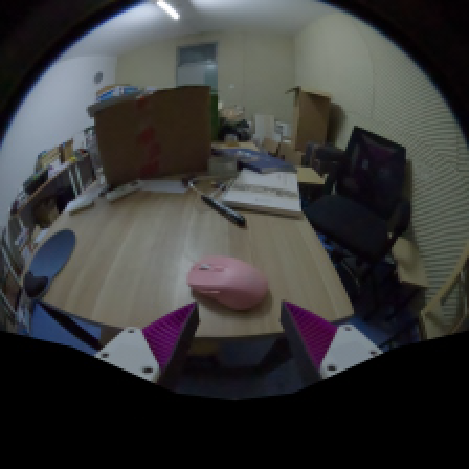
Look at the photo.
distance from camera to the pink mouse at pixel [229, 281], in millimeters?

216 millimeters.

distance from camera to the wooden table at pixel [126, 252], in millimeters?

299 millimeters.

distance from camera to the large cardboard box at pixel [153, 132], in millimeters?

483 millimeters.

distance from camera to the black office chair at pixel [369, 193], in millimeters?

931 millimeters.

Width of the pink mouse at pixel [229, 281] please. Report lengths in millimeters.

63 millimeters.

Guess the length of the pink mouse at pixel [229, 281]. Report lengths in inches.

4.2 inches.

